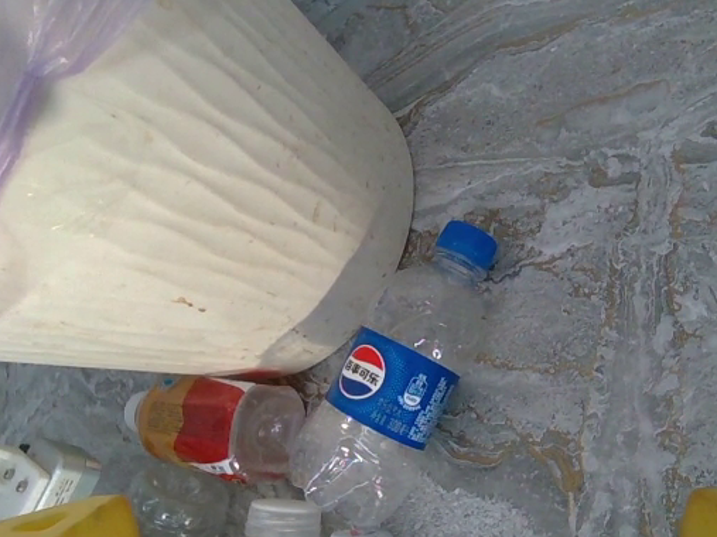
> Jaw opening for the blue-capped Pepsi bottle? No need to be exact. Say it as you would aloud.
fifty-two millimetres
> Figure out the length of the blue-capped Pepsi bottle. No need to be exact. Say it as you would aloud.
one hundred fifty-two millimetres
> Next: the bin or the blue-capped Pepsi bottle, which is closer to the camera?
the bin
